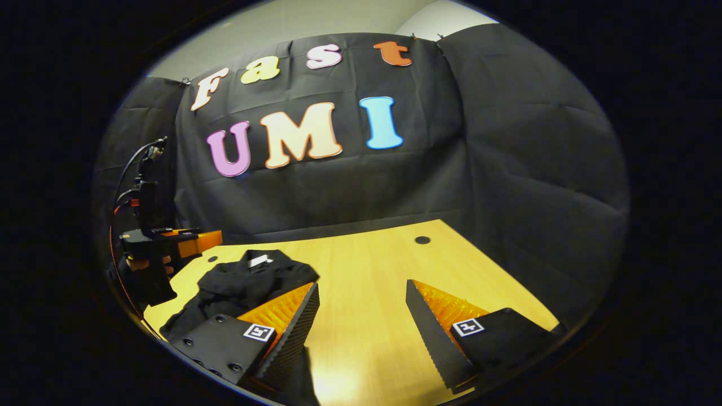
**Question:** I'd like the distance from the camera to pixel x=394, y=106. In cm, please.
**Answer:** 70.5

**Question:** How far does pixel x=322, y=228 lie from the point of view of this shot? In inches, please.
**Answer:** 35.5

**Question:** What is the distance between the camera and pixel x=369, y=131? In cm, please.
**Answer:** 74.3

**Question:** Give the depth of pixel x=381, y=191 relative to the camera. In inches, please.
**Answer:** 33.7

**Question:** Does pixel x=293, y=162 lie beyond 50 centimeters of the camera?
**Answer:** Yes.

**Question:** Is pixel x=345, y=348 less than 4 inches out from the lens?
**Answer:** No.

